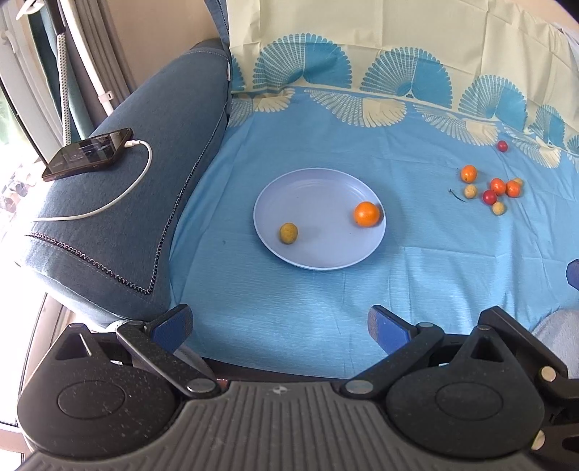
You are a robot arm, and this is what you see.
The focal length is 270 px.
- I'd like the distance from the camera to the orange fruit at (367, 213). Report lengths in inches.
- 15.0 inches
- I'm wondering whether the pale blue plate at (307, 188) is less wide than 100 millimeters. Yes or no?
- No
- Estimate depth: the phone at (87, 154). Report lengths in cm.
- 29.5 centimeters
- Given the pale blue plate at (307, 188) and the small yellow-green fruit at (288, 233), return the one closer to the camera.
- The small yellow-green fruit
